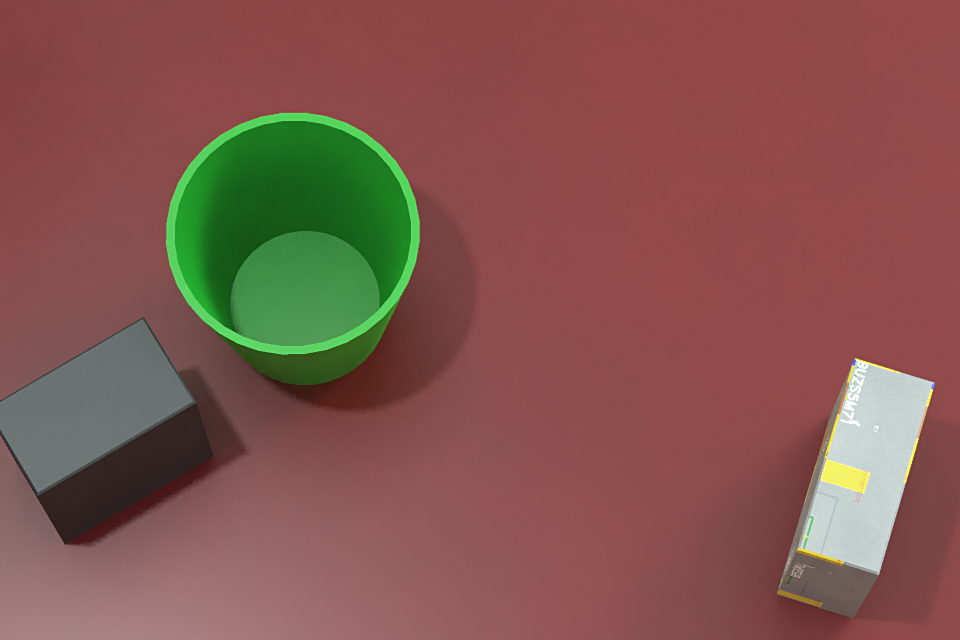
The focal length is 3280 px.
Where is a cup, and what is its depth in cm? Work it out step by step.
Location: (294, 243)
Endpoints: (234, 350), (347, 124)
Apparent size = √((347 - 234)² + (350 - 124)²) = 253 px
Physical size ≈ 9.0 cm
Distance from the camera = focal length × physical size / apparent size = 3280 × 9.0 / 253 = 116.7 cm
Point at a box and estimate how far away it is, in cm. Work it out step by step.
Location: (856, 488)
Endpoints: (812, 475), (899, 501)
Apparent size = √((899 - 812)² + (501 - 475)²) = 91 px
Physical size ≈ 3.1 cm
Distance from the camera = focal length × physical size / apparent size = 3280 × 3.1 / 91 = 111.7 cm
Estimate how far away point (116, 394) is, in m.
1.15
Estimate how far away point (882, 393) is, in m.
1.15
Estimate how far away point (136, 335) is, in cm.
115.4
